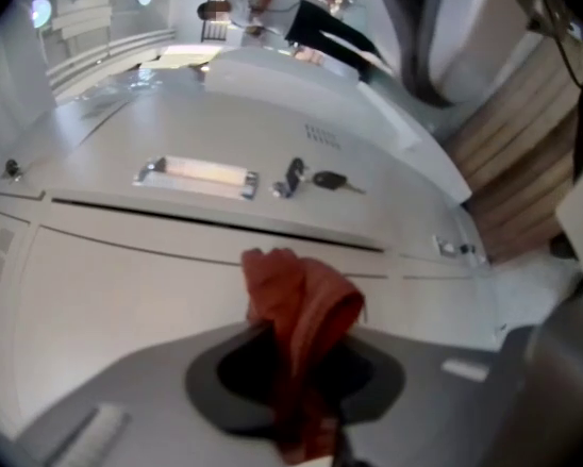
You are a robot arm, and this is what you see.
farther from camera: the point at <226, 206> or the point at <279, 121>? the point at <279, 121>
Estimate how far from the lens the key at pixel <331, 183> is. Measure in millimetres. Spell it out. one hundred twenty-four millimetres
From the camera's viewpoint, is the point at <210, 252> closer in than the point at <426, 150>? yes
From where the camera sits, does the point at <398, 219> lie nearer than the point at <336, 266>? no
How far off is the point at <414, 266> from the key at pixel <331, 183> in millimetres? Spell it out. one hundred ninety-six millimetres
